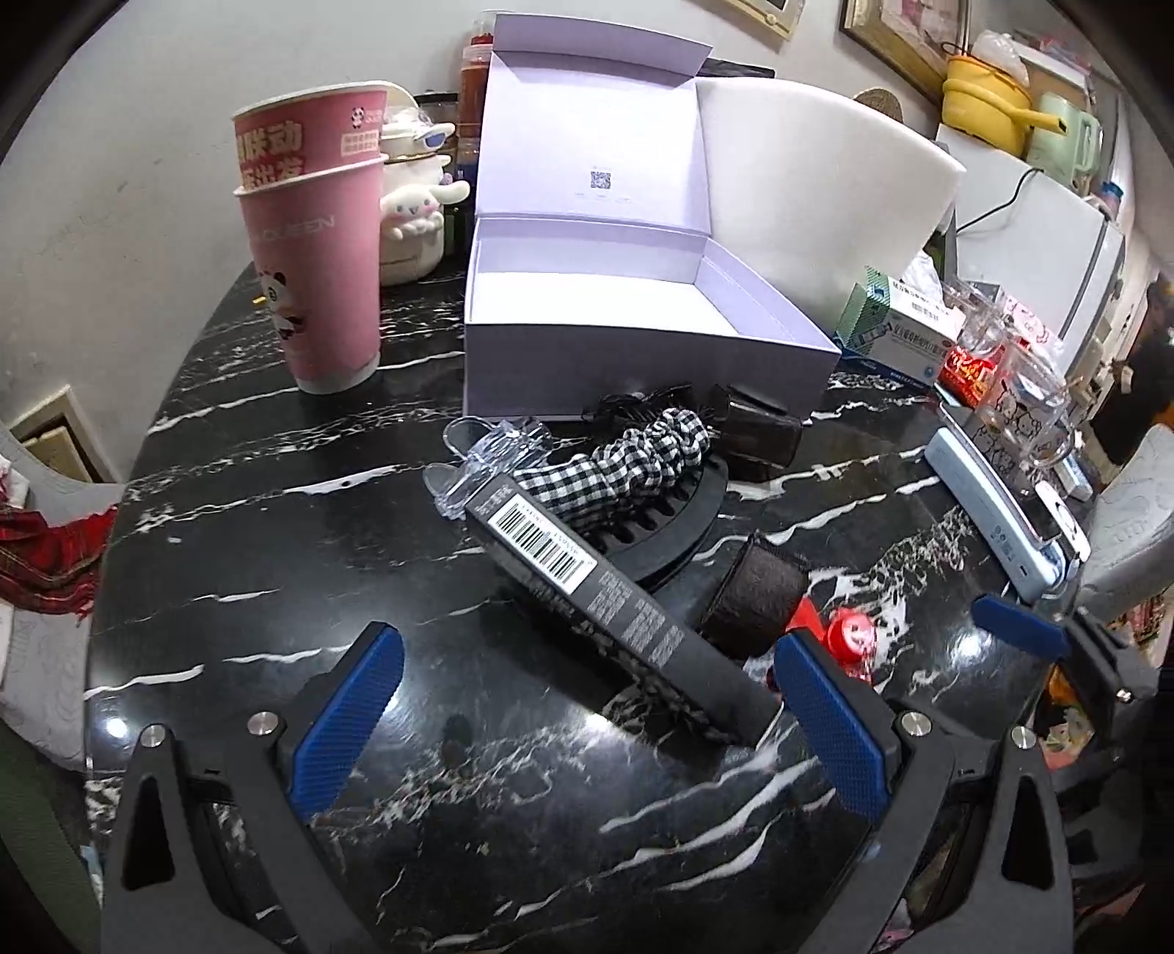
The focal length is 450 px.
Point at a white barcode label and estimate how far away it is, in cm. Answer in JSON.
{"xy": [523, 528], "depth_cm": 13.2}
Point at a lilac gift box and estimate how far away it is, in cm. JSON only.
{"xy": [601, 282], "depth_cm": 37.8}
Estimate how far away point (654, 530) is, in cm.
17.9
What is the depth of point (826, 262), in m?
0.34
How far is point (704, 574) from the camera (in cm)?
18.7
